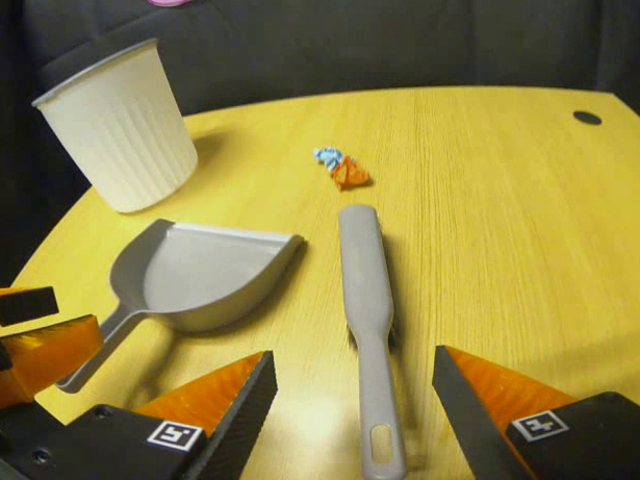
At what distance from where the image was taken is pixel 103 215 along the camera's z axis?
533 millimetres

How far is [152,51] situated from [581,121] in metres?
0.742

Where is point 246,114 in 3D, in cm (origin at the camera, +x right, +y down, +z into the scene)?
(-17.3, -32.0, 70.2)

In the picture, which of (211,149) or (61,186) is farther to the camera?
(61,186)

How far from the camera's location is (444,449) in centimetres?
17.7

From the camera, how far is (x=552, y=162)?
0.362 metres

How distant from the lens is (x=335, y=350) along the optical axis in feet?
0.853

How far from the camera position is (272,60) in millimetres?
753

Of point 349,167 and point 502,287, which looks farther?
point 349,167

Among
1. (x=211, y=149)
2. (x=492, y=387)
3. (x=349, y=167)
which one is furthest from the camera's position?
(x=211, y=149)

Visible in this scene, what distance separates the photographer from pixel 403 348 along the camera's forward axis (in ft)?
0.812

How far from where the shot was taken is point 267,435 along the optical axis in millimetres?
215

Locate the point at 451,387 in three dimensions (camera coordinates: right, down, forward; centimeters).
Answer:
(5.8, 7.8, 13.2)

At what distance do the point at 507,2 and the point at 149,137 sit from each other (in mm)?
859

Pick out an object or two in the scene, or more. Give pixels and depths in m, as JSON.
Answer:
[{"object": "grey broom", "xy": [368, 309], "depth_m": 0.226}, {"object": "dustpan", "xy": [202, 273], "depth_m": 0.363}]

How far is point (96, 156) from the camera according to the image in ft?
1.390

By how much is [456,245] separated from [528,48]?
28.79 inches

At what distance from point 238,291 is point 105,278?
0.259 metres
